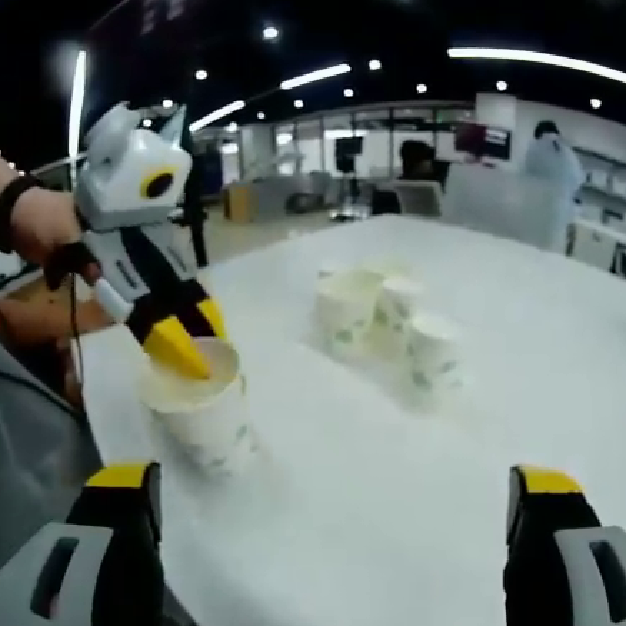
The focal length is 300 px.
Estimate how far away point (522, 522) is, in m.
0.064
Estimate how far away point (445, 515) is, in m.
0.184
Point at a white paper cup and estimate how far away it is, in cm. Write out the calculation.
Pixel: (346, 295)
Opposite edges: (316, 305), (371, 319)
Size in the image = √((371 − 316)² + (319 − 305)²) = 57 px
True size ≈ 6.3 cm
Depth = focal length × true size / size in the image = 300 × 6.3 / 57 = 33.2 cm
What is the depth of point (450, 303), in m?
0.478
